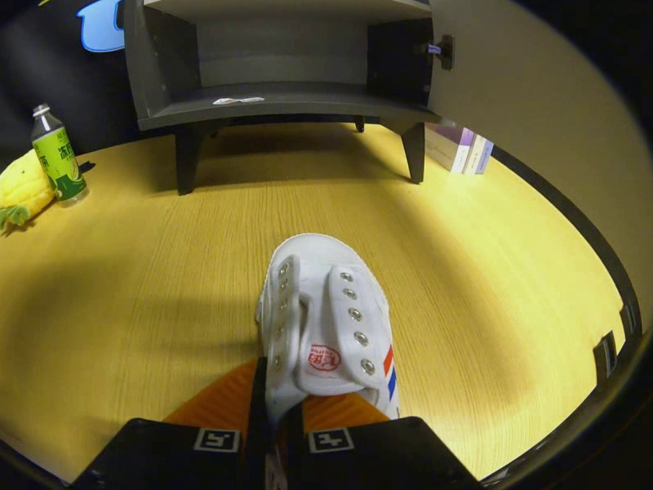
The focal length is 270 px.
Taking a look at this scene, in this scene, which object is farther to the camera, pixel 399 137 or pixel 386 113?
pixel 399 137

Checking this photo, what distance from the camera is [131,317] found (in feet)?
0.563

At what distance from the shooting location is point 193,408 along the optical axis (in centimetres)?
7.7

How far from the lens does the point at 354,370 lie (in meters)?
0.100

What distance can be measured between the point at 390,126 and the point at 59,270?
0.461 m

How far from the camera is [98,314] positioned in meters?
0.163

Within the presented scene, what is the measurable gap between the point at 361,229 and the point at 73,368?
319 millimetres

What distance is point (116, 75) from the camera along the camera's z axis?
33.5cm

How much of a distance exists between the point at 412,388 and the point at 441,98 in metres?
0.338

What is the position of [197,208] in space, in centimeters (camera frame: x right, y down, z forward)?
(-14.9, -5.0, 28.5)

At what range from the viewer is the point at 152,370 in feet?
0.475

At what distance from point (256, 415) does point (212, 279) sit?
15.9 centimetres

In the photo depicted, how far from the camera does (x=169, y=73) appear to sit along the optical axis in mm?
240

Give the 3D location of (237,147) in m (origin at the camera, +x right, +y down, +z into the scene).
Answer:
(-0.149, -0.197, 0.419)

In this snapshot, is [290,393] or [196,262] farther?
[196,262]

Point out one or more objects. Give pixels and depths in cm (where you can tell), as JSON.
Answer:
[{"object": "dark grey shoe cabinet", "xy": [275, 101], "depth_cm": 24.5}, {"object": "yellow pineapple plush toy", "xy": [19, 188]}, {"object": "green-labelled bottle", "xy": [59, 156]}, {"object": "white canvas shoe", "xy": [325, 318]}, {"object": "yellow wooden floor", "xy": [120, 272], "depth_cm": 20.2}]

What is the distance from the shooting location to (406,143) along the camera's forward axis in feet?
1.101

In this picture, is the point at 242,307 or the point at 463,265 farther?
the point at 463,265
